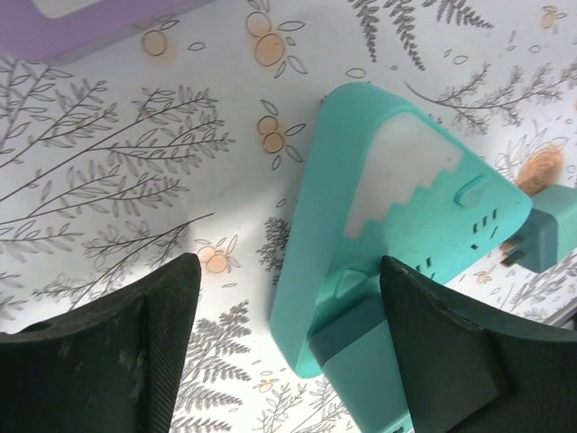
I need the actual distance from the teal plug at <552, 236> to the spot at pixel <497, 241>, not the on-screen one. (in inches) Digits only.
2.3

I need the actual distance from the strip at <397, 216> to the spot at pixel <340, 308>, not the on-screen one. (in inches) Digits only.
1.8

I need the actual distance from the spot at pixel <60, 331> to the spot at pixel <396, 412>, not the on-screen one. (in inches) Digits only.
4.3

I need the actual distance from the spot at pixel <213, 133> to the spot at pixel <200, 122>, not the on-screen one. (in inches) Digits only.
0.3

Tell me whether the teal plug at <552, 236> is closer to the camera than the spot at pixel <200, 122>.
no

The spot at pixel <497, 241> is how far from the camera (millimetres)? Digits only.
184

